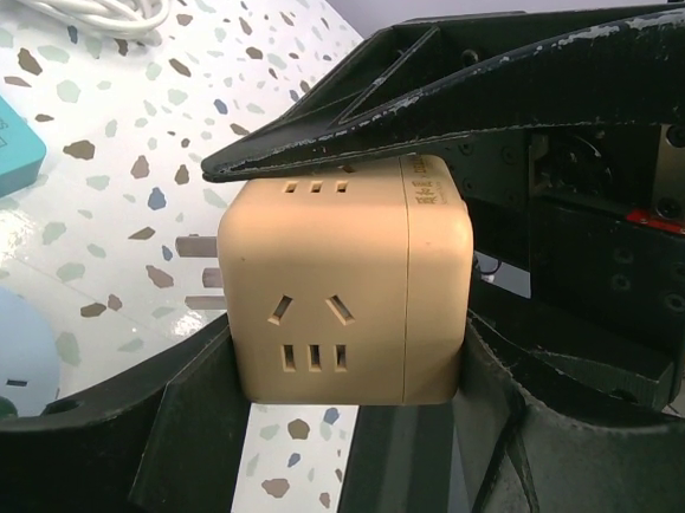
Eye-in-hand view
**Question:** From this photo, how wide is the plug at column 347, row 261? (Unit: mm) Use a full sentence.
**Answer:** The breadth of the plug at column 347, row 261 is about 56 millimeters.

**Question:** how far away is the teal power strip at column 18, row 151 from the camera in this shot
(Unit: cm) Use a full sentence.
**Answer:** The teal power strip at column 18, row 151 appears at a camera distance of 25.3 centimeters.

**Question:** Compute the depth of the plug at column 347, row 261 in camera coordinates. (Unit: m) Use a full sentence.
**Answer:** In this image, the depth of the plug at column 347, row 261 is roughly 0.099 meters.

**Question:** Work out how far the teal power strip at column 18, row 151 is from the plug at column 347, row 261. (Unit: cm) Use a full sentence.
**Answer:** The direct distance between the teal power strip at column 18, row 151 and the plug at column 347, row 261 works out to 25.2 centimeters.

